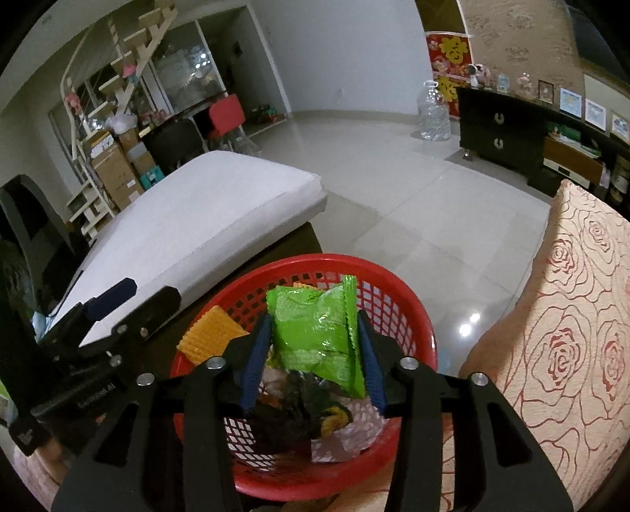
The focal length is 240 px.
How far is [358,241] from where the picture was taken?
3.021 feet

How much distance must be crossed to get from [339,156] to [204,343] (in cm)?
162.3

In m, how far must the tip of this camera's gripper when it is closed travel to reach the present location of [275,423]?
0.10

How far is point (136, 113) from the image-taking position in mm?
2032

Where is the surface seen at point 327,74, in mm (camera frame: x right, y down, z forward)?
(151, -2033, 2103)

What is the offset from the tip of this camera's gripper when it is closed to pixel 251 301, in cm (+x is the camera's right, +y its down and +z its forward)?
(-6.6, 0.8, 11.7)

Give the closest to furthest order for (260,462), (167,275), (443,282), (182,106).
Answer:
(260,462) < (167,275) < (443,282) < (182,106)

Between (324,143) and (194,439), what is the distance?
6.913 feet

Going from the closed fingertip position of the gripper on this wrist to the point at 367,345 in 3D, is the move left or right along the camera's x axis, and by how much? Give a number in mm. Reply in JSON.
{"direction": "right", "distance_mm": 21}

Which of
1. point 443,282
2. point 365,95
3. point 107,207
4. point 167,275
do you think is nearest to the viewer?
point 167,275

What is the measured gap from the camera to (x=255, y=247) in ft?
1.46

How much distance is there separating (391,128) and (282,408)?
210.5 cm

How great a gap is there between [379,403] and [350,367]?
31 millimetres

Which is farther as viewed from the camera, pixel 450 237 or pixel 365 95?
pixel 365 95

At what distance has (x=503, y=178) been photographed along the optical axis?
3.005 feet

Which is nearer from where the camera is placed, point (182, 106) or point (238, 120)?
point (238, 120)

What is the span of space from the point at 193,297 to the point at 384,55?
86.79 inches

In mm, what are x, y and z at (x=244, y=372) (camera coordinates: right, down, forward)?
(-24, 39, 75)

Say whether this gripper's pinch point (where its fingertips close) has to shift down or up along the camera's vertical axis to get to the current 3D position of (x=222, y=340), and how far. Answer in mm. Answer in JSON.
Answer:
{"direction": "down", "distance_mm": 37}

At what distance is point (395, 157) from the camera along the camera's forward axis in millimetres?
1342

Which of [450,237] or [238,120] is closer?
[450,237]

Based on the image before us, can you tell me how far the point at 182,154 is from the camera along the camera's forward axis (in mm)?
1847

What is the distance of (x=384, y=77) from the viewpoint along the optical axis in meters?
1.62

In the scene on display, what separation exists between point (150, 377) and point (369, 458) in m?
0.11

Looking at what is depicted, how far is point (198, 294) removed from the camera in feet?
1.37

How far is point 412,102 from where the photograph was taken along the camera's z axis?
5.236 ft

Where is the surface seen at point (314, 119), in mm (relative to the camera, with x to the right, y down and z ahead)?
(19, -1747, 2677)
